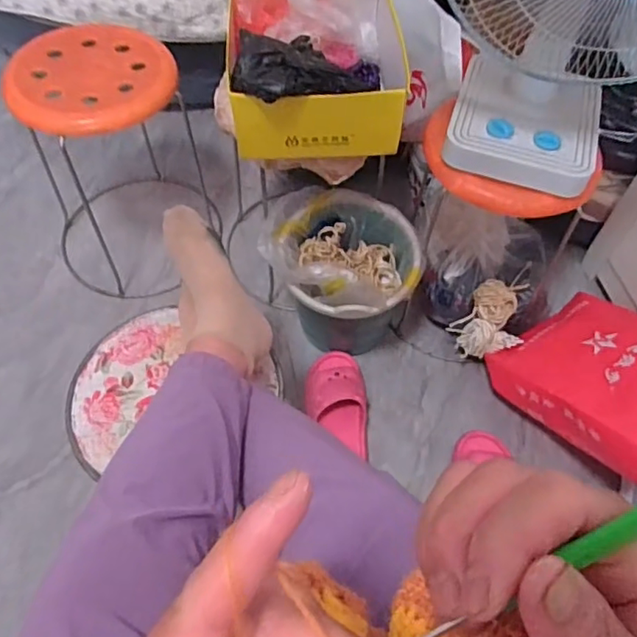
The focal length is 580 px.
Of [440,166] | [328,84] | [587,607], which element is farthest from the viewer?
[440,166]

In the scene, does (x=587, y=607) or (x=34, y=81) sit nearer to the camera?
(x=587, y=607)

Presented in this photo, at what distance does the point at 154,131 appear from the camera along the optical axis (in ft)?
5.225

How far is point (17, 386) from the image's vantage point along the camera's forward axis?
1137 millimetres

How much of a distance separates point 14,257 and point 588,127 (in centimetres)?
120.9

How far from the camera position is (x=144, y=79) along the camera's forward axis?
0.989 meters

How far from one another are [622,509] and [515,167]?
2.507 feet

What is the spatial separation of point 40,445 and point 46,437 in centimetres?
1.6

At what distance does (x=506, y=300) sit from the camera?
109.7 cm

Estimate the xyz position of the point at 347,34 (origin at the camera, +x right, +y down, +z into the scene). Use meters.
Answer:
(0.049, -0.484, 0.969)

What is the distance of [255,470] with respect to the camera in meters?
0.580

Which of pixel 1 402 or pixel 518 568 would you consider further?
pixel 1 402

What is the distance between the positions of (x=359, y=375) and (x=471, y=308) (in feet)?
0.843

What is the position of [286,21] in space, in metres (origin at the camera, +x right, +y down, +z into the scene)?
(-0.053, -0.489, 0.937)

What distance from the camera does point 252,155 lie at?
2.821ft

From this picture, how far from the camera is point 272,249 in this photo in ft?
3.179

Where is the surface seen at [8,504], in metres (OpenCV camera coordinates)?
(-0.524, 0.315, 1.001)

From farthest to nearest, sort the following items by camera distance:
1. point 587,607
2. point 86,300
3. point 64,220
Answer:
point 64,220 → point 86,300 → point 587,607

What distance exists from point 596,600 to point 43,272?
1.345 meters

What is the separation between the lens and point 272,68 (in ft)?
2.499

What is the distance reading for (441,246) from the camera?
119.9cm

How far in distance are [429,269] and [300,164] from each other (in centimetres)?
40.6

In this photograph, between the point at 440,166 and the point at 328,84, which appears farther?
the point at 440,166
